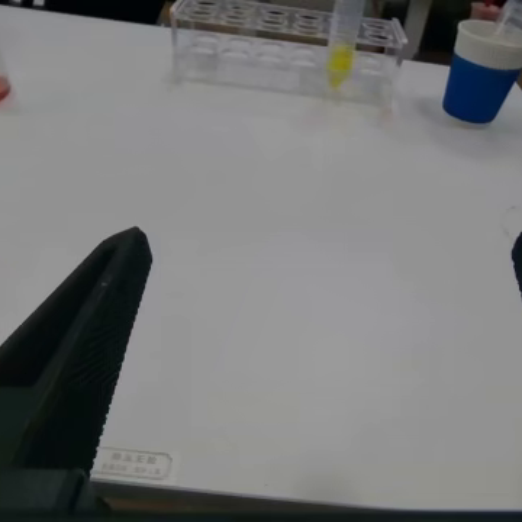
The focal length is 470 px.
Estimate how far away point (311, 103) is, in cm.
50.5
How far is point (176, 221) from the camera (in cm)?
34.4
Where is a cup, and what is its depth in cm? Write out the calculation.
Location: (492, 51)
Opposite edges: (451, 65), (515, 81)
Span in pixels = √((515 − 451)² + (81 − 65)²) = 66 px
Actual span ≈ 6.4 cm
Distance from the camera = focal length × actual span ÷ span in pixels = 470 × 6.4 ÷ 66 = 45.6 cm
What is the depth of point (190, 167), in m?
0.394
